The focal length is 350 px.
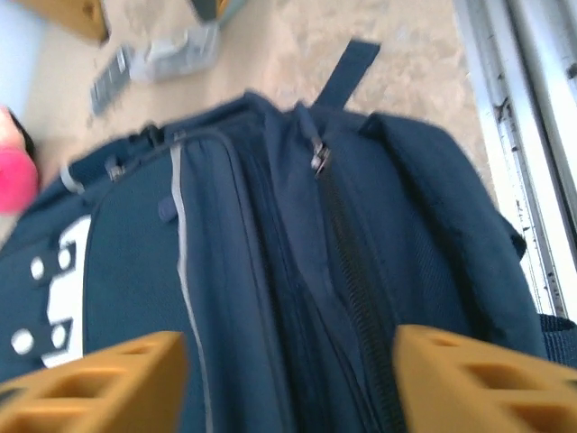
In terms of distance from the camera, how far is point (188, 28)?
0.381 metres

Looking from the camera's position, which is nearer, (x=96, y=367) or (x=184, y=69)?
(x=96, y=367)

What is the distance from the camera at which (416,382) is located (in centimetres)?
8.0

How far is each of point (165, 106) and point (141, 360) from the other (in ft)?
1.117

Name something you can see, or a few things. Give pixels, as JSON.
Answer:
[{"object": "backpack", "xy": [270, 271]}]

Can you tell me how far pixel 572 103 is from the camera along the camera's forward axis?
165 millimetres

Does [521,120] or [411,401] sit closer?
[411,401]

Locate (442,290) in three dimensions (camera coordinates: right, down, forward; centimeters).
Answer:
(5.4, 2.5, 12.2)

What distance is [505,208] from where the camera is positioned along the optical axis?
0.561ft

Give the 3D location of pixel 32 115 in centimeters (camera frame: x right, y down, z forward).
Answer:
(-44.7, -17.9, 61.7)

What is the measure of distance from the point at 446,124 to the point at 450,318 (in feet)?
0.393

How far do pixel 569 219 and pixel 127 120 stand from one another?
41.3 cm

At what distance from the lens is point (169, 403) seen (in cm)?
8.1

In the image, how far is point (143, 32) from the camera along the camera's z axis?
0.443 meters

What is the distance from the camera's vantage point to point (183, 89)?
35.6 centimetres

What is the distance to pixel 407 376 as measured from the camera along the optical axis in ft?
0.283

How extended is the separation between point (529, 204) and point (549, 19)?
3.91 inches

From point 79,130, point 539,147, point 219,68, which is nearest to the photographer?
point 539,147
